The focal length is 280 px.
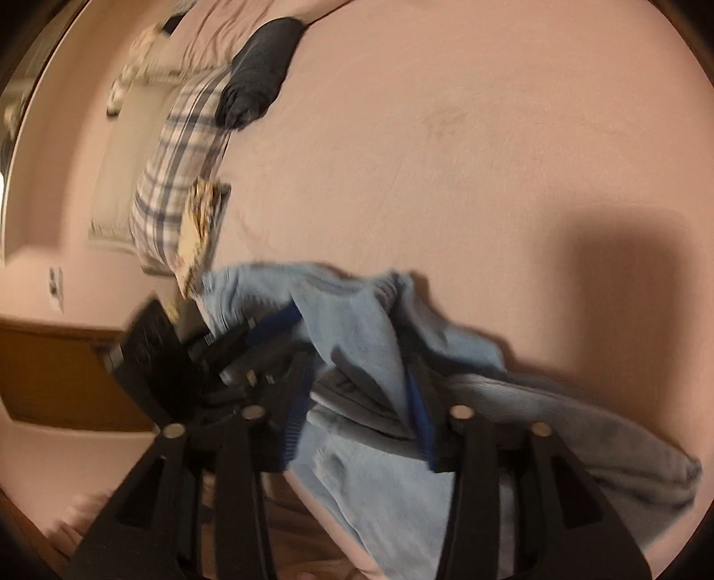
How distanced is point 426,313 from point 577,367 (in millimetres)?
77

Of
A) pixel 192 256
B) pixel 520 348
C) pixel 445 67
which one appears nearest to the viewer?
pixel 520 348

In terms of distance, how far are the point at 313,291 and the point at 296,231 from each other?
3.74 inches

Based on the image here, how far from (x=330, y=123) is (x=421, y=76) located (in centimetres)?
10.2

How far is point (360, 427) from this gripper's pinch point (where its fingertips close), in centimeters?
3.6

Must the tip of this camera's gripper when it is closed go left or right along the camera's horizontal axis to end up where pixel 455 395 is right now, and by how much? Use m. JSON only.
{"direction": "right", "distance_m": 0.033}

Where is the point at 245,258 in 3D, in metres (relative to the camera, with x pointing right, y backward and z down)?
(-0.148, -0.330, -0.045)

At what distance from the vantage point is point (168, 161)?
50.0 cm

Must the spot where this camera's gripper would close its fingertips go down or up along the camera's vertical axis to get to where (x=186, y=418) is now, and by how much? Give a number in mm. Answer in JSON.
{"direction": "down", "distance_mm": 44}

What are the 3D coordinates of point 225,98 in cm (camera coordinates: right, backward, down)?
(-22.7, -33.4, -33.0)

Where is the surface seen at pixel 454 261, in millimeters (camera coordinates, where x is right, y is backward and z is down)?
(48, -133, -17)

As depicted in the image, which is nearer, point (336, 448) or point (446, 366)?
point (446, 366)

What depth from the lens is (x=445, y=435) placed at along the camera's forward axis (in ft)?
0.23

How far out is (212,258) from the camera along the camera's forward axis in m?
0.45

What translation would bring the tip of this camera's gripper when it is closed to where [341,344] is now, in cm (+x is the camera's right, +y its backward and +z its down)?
(-1.1, -1.5, -0.9)

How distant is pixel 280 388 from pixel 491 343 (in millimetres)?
87

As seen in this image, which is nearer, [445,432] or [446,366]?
[445,432]

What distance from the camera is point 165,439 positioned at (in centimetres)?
5.9

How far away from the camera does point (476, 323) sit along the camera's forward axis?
0.12 m

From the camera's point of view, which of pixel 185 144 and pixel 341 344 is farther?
pixel 185 144

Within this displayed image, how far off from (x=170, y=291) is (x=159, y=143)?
908mm

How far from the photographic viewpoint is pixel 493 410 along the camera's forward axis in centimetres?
9.6

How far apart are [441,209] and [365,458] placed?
6.01 inches

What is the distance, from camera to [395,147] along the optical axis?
164mm

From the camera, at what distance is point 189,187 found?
0.52 m

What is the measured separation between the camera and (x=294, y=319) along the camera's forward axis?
0.633 ft

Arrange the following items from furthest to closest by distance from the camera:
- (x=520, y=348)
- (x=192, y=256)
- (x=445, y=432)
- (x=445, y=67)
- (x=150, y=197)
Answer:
(x=150, y=197) > (x=192, y=256) > (x=445, y=67) > (x=520, y=348) > (x=445, y=432)
